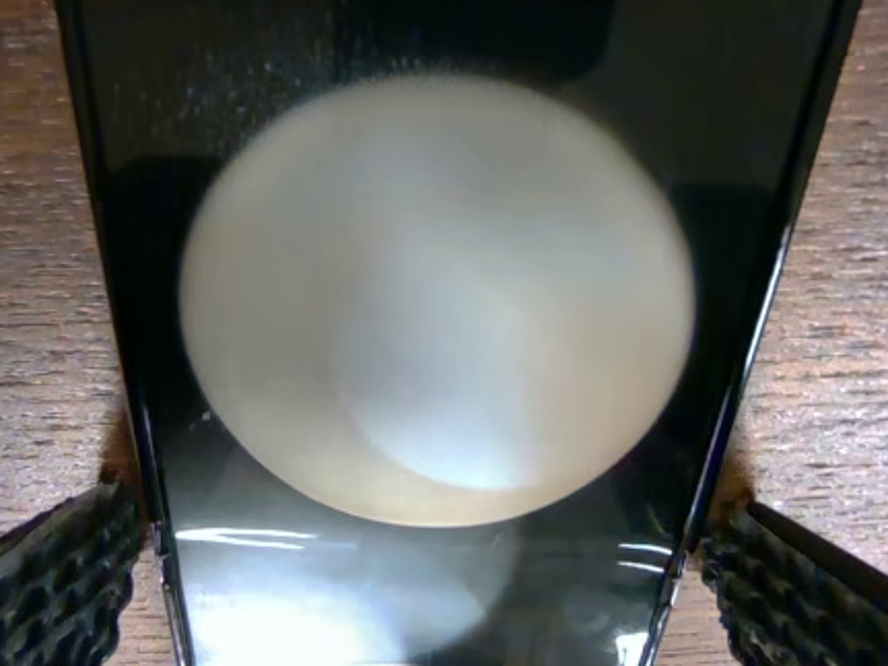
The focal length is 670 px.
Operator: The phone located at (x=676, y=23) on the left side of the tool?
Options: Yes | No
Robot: No
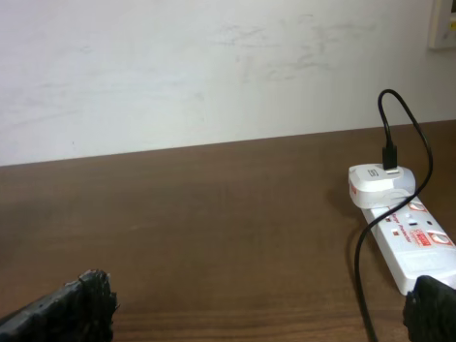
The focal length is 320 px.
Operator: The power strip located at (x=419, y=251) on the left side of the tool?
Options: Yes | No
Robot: No
